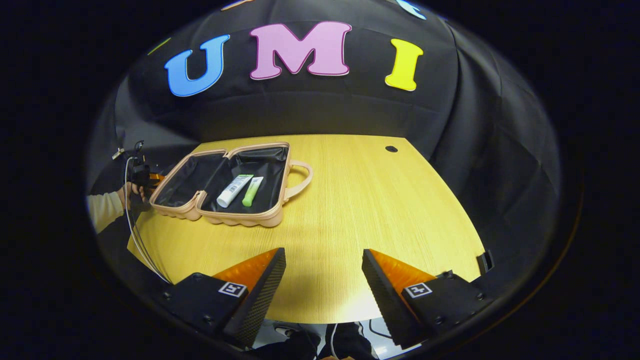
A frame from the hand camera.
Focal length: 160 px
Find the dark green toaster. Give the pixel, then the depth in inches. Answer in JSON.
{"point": null, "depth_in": null}
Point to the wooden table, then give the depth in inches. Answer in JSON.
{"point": [375, 210], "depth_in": 15.2}
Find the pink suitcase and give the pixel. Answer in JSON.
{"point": [240, 218]}
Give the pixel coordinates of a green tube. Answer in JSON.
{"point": [253, 191]}
